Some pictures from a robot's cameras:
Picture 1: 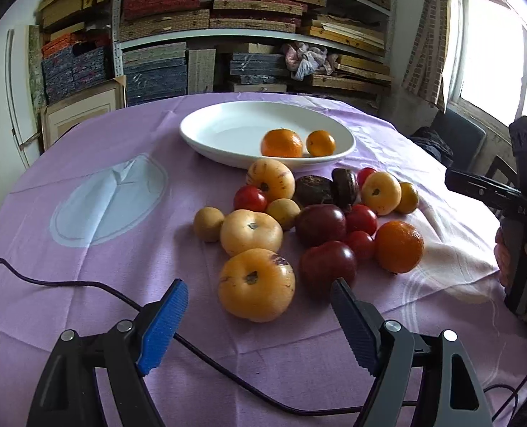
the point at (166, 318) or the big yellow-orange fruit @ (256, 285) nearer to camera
The point at (166, 318), it seems.

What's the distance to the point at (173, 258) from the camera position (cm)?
Depth: 16.3 cm.

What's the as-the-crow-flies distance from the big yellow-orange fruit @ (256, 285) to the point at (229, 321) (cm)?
Close to 3.8 cm.

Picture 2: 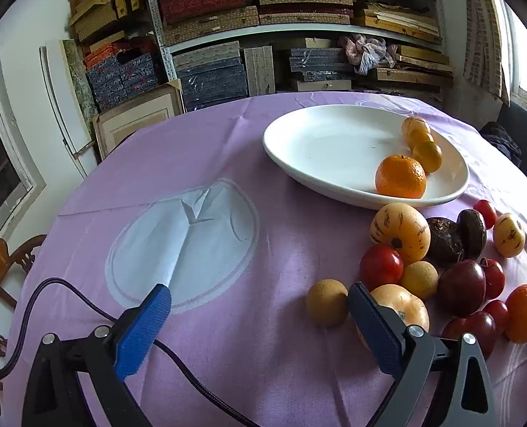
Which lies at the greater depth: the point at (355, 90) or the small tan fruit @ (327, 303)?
The point at (355, 90) is the farther one.

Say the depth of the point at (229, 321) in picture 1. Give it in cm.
Close to 13.0 cm.

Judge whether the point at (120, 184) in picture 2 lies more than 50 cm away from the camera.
Nope

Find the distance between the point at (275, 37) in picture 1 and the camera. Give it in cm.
105.7 cm or so.

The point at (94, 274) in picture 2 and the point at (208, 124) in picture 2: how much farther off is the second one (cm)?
27.1 cm farther.

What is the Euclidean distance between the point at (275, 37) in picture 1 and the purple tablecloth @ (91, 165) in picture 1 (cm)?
Around 134.6 cm, point to point.

